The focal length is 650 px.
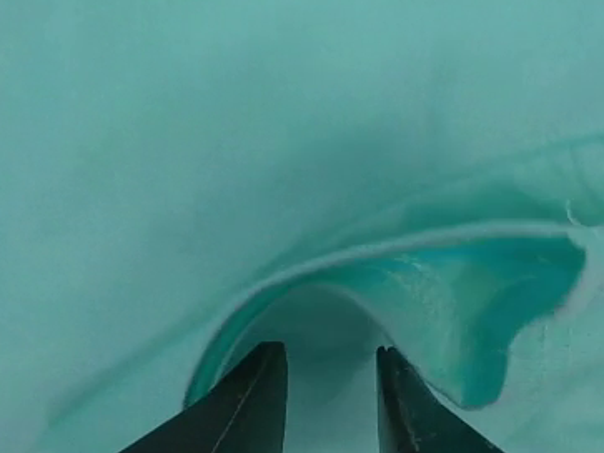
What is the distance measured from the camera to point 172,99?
0.156 meters

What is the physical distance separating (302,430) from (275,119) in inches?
3.18

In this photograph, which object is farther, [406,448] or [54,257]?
[54,257]

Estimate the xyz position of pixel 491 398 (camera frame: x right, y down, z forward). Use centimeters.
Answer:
(4.8, 4.4, 15.9)

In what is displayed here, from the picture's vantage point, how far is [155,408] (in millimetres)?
177

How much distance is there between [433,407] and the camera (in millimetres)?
101

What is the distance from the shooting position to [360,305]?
0.161m

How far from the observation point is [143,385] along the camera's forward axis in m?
0.176

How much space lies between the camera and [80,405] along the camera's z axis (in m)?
0.180

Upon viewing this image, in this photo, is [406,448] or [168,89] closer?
[406,448]

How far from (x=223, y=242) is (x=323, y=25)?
0.057 meters

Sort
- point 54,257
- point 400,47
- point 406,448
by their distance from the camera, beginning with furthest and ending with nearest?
point 54,257, point 400,47, point 406,448

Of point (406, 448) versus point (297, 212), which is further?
point (297, 212)

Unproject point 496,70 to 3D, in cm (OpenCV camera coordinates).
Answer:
(4.5, -3.6, 14.9)

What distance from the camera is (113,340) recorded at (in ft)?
0.571

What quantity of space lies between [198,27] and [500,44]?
0.069m

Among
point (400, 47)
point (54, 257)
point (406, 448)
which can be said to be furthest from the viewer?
point (54, 257)

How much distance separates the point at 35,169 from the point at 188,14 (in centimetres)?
5.3

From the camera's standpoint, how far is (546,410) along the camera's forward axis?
0.534 ft

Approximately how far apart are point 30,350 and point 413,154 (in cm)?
11.2

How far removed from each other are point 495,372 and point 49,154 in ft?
0.395

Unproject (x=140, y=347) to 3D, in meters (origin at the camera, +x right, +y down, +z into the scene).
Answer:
(-0.042, 0.032, 0.174)

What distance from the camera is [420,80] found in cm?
15.0
